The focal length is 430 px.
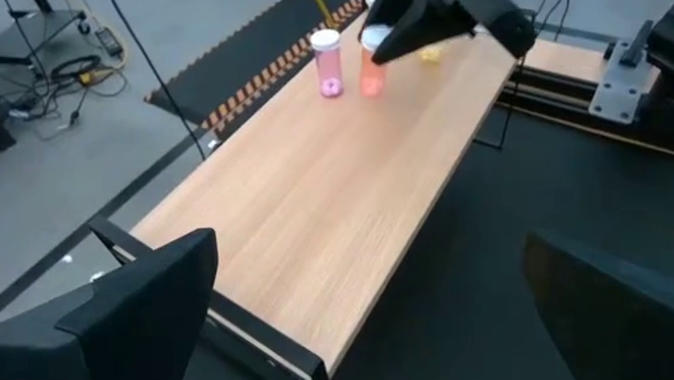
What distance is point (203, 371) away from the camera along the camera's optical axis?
411 mm

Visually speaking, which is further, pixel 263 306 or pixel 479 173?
pixel 479 173

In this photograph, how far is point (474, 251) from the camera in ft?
1.532

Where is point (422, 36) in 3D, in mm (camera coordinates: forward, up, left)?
(324, 117, -65)

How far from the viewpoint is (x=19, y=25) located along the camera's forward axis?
2.611 m

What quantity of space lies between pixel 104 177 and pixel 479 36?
182.2 centimetres

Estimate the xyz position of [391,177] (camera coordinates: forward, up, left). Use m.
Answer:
(0.348, 0.010, -0.044)

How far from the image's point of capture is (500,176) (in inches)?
20.83

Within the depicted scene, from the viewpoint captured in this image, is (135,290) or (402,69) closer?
(135,290)

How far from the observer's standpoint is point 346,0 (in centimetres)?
265.4

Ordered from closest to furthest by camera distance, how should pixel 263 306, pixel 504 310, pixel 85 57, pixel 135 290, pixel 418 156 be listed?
pixel 135 290 → pixel 263 306 → pixel 418 156 → pixel 504 310 → pixel 85 57

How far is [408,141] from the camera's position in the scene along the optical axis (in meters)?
0.372

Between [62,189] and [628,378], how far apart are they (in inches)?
84.87

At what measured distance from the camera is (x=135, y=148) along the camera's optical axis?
6.413 ft

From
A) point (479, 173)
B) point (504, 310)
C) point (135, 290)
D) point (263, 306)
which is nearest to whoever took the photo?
point (135, 290)

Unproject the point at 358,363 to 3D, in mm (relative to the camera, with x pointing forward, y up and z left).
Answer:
(403, -162, -19)

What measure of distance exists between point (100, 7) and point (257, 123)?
10.809 feet

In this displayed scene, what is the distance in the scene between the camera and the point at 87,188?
1.819 meters

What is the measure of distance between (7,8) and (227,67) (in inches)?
74.31

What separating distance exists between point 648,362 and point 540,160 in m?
0.513

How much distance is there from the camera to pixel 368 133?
383mm

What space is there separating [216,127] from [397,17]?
173.2 cm

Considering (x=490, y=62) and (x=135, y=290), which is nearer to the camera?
(x=135, y=290)
